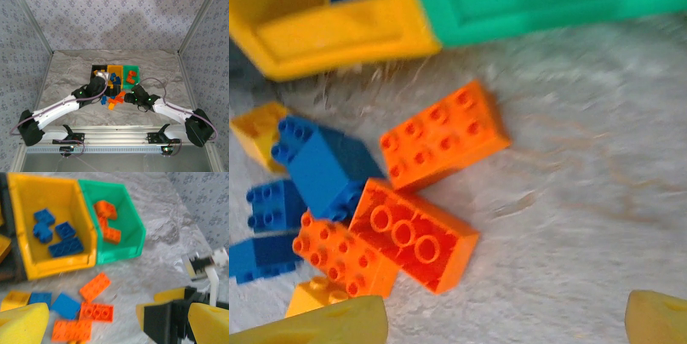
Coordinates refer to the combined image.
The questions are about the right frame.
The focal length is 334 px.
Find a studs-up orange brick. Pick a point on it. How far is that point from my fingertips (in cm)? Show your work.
Where the fingertips would meet: pixel (506, 309), depth ≈ 9.3 cm
Studs-up orange brick: pixel (442, 137), depth ≈ 16.2 cm
Forward = object depth - fingertip depth = 16.2 - 9.3 = 6.9 cm
Right of the fingertips ≈ -3.0 cm
Down from the fingertips ≈ -5.8 cm
Straight-line distance = √(forward² + right² + down²) = √(6.9² + (-3.0)² + (-5.8)²) = 9.5 cm
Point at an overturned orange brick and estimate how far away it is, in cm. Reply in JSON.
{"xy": [412, 247], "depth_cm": 16.9}
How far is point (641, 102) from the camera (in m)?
0.147
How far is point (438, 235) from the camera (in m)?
0.162
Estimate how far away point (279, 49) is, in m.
0.182
